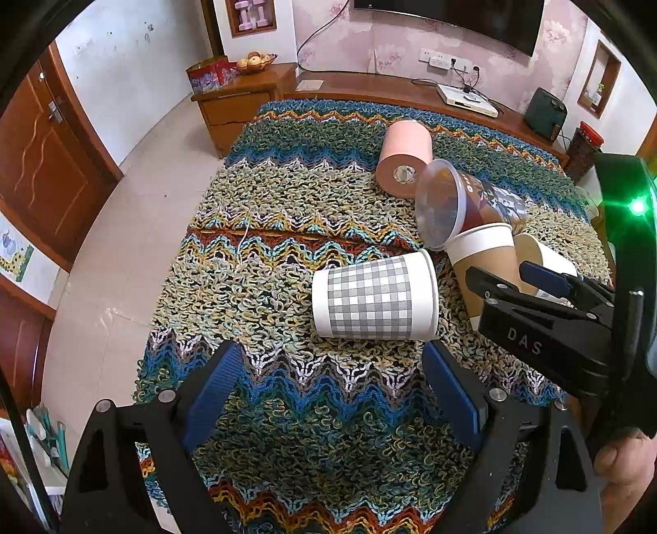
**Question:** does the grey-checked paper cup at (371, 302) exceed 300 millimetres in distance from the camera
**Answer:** No

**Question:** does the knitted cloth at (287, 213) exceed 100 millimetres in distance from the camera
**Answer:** Yes

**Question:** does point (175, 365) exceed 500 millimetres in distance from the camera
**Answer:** No

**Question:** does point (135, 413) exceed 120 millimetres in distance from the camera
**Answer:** No

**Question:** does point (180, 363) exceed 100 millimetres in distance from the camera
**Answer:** Yes

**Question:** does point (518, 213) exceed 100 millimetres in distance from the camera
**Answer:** Yes

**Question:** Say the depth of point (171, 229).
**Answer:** Around 1104 millimetres

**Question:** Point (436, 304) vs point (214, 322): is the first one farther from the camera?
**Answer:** No

